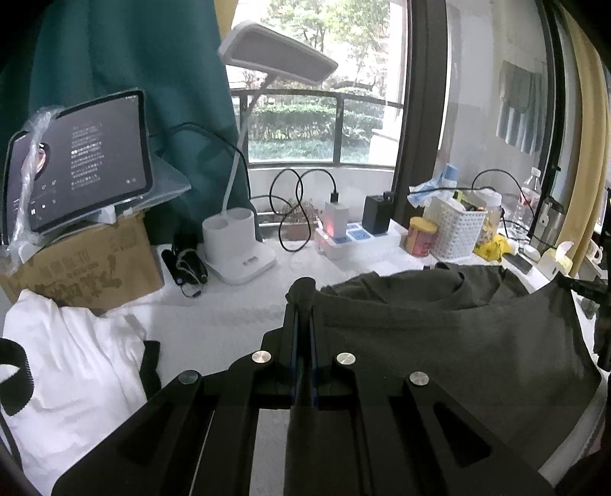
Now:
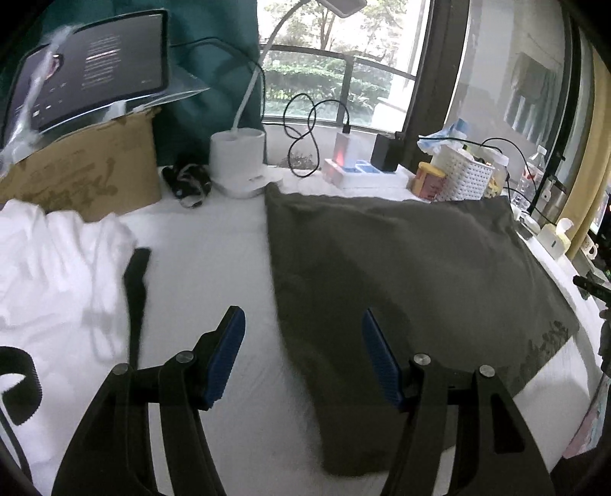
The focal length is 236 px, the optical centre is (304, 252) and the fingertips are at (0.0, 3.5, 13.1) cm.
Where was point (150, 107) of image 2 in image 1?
[139, 210]
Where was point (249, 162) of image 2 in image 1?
[242, 245]
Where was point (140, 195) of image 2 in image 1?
[143, 285]
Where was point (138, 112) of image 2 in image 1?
[129, 215]
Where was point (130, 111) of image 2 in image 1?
[120, 214]
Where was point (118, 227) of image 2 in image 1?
[128, 328]
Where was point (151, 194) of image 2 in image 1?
[153, 285]
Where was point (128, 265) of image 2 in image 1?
[142, 360]
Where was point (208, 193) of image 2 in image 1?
[206, 282]
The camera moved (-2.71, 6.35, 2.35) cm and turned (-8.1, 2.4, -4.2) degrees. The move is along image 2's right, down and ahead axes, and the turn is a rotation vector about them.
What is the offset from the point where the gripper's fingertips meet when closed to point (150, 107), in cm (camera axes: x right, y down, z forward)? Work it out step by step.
In image 1: (139, 210)
Lens distortion: too large to triangulate
Depth: about 17.6 cm
Right of the camera: about -16.5 cm
Down from the camera: about -15.6 cm
Offset = (right, down, depth) - fingertips = (-16.5, -15.6, 17.6) - (0.0, 3.5, 13.1) = (-16.5, -19.1, 4.5) cm
Between the fingers? no
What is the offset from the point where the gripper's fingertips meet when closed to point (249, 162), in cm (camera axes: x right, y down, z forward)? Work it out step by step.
In image 1: (242, 245)
Lens distortion: too large to triangulate
Depth: about 32.4 cm
Right of the camera: about -8.0 cm
Down from the camera: about -13.3 cm
Offset = (right, down, depth) - fingertips = (-8.0, -13.3, 32.4) - (0.0, 3.5, 13.1) = (-8.0, -16.8, 19.3) cm
Between the fingers? no
